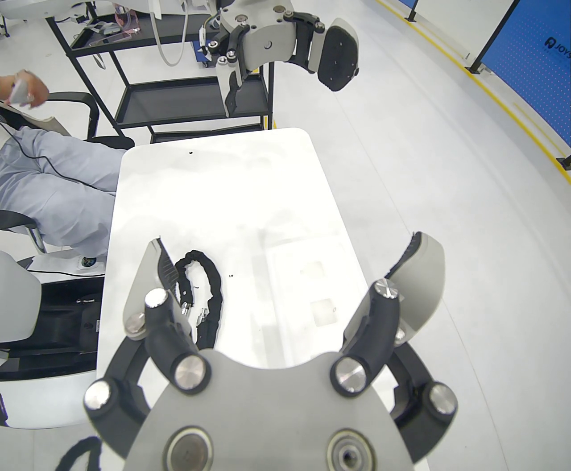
**What's the z-distance of the black trolley at pixel column 177, row 96 from the camera, in cm?**
103.7

**How much distance lies between the black trolley at pixel column 177, row 96 and pixel column 259, row 248, point to point, in cm?**
99.4

**When you look at this picture and think about how far things are from the camera, which would you say is nearer, the lock at pixel column 212, row 278 or the table at pixel column 223, row 187?**
lock

**At what distance from the camera does pixel column 350, row 180 appear, in cm?**
137.9

**Let me know the depth of pixel column 299, row 176. In cm, please.**
62.8

**camera to pixel column 310, row 195 distance pls
In cm, please.**
60.1

**Judging by depth only, is pixel column 259, row 248 nearer to the viewer than pixel column 167, row 27? (yes/no)**
Yes

